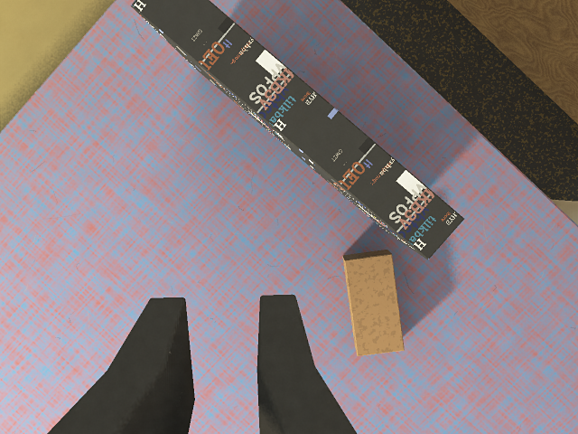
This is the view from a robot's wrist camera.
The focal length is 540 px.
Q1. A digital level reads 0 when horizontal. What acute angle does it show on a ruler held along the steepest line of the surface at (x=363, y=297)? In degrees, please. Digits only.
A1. 0

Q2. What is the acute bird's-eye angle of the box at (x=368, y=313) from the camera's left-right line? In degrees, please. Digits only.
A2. 82

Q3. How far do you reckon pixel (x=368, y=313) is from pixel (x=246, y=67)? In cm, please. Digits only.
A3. 27

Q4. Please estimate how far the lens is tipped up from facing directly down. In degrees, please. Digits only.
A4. 4

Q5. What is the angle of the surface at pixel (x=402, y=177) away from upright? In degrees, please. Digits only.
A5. 90

